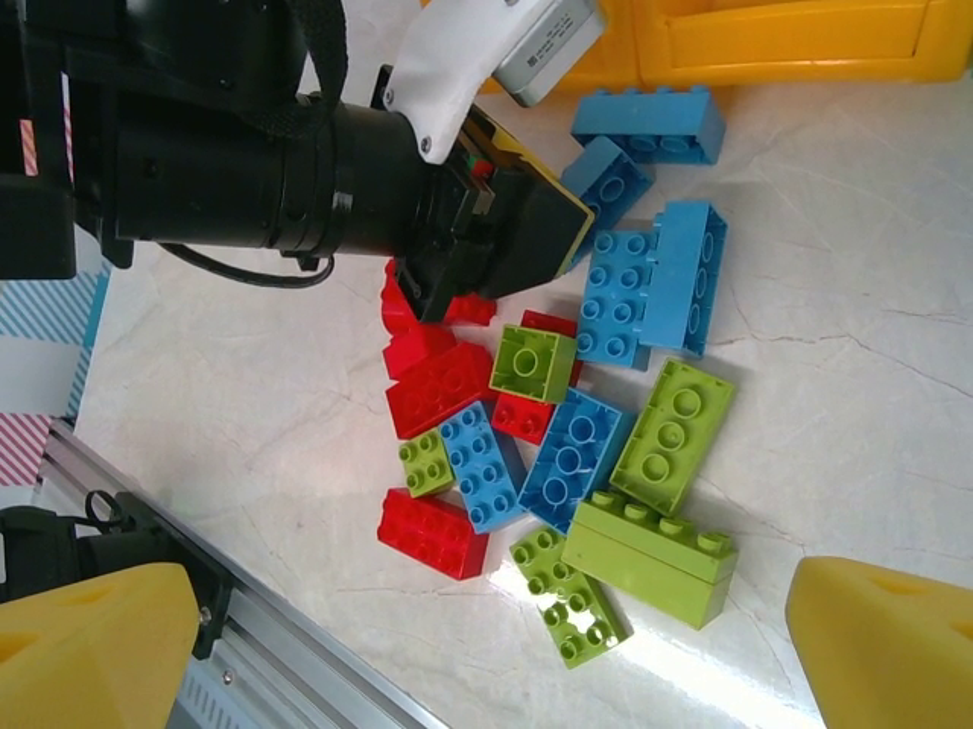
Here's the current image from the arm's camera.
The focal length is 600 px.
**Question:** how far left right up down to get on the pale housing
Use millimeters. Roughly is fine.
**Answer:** Slide 18mm to the right and 83mm up.

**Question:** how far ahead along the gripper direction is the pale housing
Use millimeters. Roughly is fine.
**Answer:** 161mm or so.

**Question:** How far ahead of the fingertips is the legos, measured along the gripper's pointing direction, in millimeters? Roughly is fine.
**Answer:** Around 198mm to go.

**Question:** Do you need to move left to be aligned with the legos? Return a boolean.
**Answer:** false

